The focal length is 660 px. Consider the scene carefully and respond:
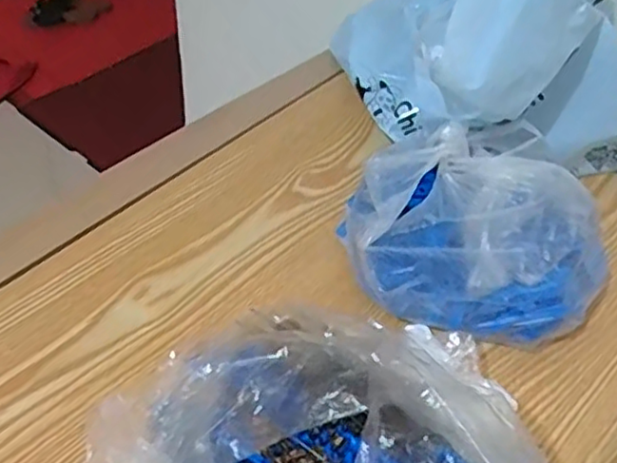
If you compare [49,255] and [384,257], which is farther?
[49,255]

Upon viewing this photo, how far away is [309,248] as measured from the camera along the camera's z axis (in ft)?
1.835

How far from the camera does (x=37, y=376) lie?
460mm

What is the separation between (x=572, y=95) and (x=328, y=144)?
0.744 feet

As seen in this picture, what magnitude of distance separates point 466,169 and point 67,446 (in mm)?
341

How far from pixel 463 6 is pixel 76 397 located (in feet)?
1.265

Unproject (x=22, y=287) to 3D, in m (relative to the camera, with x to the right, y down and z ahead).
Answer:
(-0.219, 0.043, 0.510)

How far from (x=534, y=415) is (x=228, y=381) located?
21.8 centimetres

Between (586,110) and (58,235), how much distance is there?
46.6 centimetres

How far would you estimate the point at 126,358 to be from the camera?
475 mm

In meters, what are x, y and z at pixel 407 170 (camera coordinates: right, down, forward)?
(0.071, -0.044, 0.479)

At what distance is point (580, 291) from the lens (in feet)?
1.581

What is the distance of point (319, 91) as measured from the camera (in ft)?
2.362

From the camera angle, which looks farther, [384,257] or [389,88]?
[389,88]

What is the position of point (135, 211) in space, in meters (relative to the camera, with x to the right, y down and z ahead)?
(-0.150, -0.017, 0.577)

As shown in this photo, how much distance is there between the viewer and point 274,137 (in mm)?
662

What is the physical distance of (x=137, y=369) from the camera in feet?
1.550

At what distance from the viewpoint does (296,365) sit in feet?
1.338

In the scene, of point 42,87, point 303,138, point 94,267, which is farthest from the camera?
point 42,87

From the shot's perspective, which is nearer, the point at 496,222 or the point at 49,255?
the point at 496,222

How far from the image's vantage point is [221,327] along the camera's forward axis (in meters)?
0.497

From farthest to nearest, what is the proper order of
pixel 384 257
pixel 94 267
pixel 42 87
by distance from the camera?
pixel 42 87, pixel 94 267, pixel 384 257

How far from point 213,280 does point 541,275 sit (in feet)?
0.814
